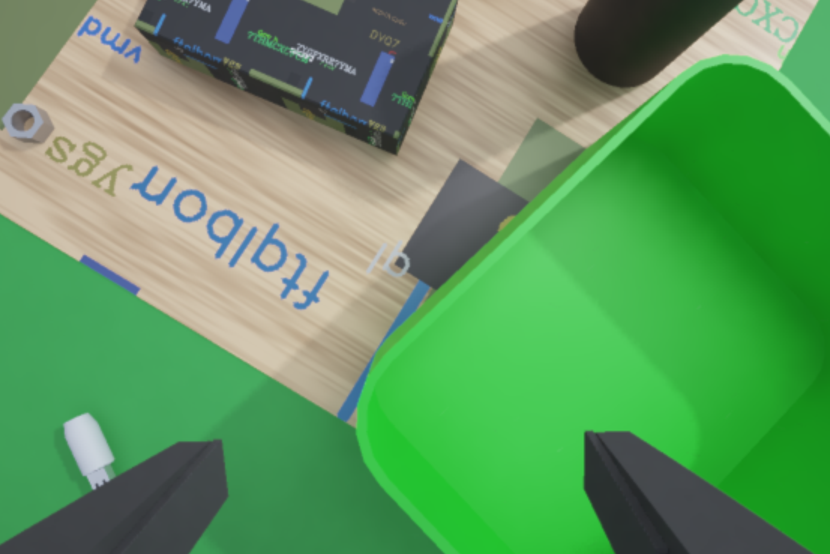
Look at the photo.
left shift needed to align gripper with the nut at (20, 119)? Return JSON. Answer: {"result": true}
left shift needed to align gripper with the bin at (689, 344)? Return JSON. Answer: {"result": false}
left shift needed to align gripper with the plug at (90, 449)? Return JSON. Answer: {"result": true}
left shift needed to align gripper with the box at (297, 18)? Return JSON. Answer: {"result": true}
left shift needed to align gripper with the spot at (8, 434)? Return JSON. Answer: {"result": true}
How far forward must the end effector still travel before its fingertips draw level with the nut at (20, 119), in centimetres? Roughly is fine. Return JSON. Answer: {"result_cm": 14}
